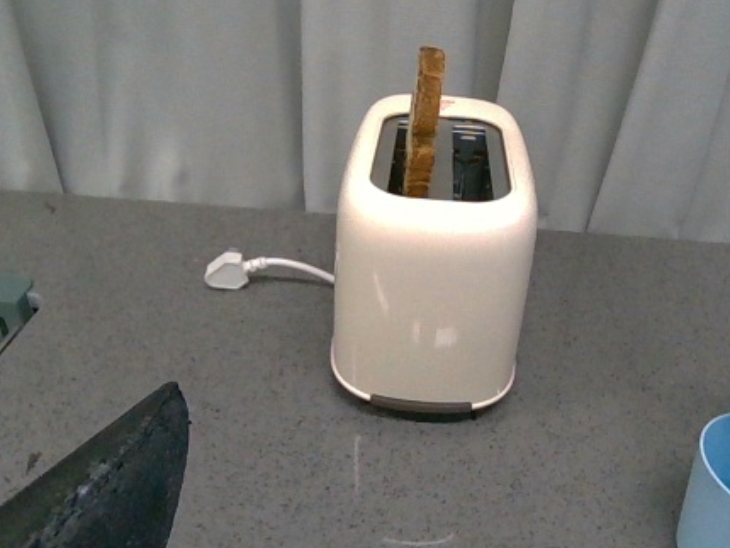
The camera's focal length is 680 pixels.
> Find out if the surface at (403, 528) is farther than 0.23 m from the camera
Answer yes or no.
yes
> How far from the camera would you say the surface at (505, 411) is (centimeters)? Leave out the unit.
49.7
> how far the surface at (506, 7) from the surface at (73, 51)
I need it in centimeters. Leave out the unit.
42.8
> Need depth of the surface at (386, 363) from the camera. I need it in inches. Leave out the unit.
18.1
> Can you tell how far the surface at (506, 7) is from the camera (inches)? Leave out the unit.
24.4
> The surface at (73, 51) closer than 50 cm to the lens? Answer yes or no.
no
